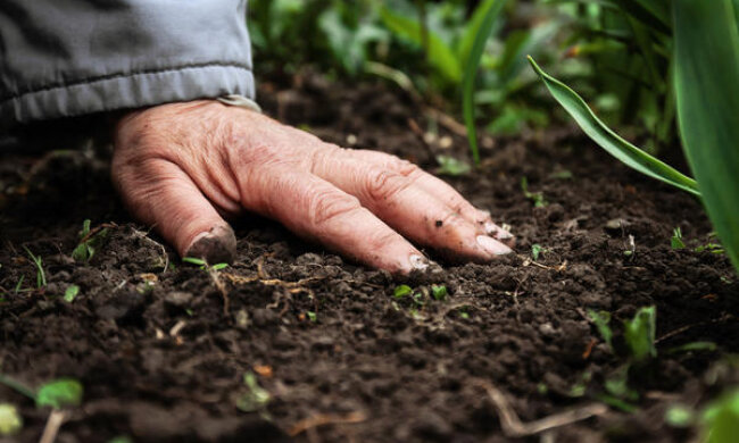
Depth to the dry stick seen at (536, 425), please. Measure in cm. Round it. Answer: 37 cm.
Given the small sprout seen at (641, 333) and the spot at (129, 113), return the one farther from the camera. Answer: The spot at (129, 113).
The blade of grass seen at (611, 136) and the spot at (169, 17): which of them is farther from the lens? Answer: The spot at (169, 17).
What distance is the spot at (32, 315) from the camera at in cm? Round it. Answer: 44 cm.
How far do you reckon the small sprout seen at (641, 333) is from the dry stick seen at (536, 425) in cm? Round it. Answer: 7 cm.
Depth to the spot at (356, 180), please. Measure in cm. Round it. Answer: 52 cm.
